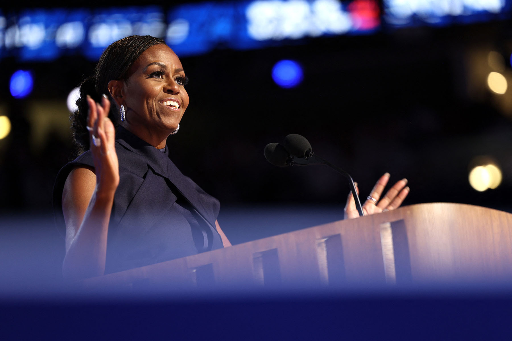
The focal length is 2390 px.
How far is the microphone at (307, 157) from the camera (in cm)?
480.7
